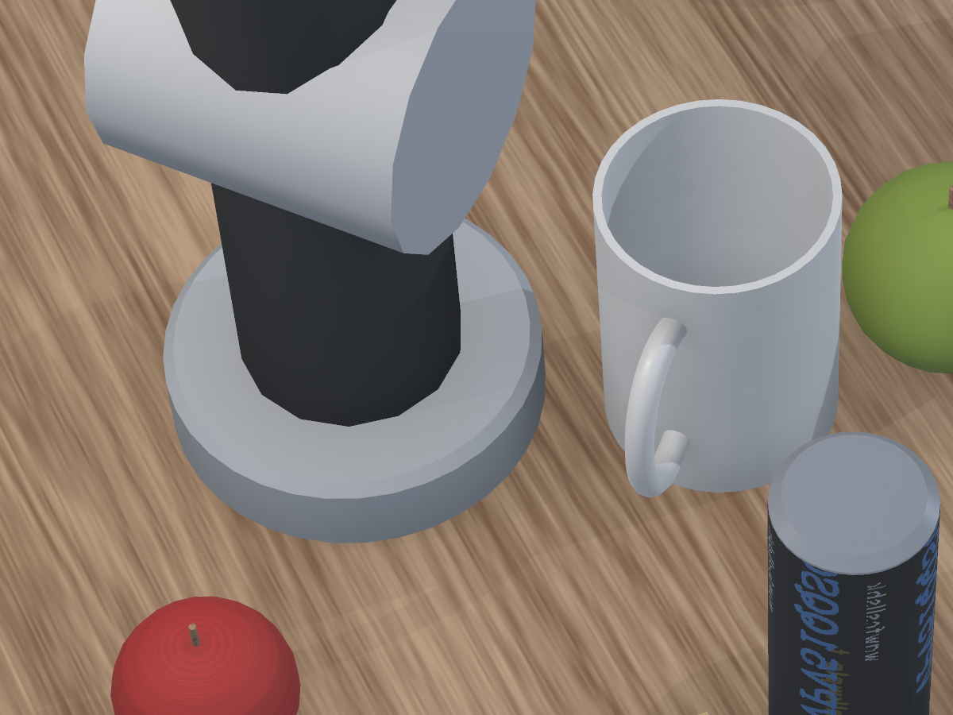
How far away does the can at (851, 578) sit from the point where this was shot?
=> 127 cm
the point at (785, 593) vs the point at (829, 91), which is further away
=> the point at (829, 91)
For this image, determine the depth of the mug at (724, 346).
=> 138 cm
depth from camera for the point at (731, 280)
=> 148 cm
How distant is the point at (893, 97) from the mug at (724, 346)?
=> 21 cm
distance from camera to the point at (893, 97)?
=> 155 cm
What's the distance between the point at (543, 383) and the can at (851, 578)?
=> 22 cm
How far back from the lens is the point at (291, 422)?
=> 143 cm
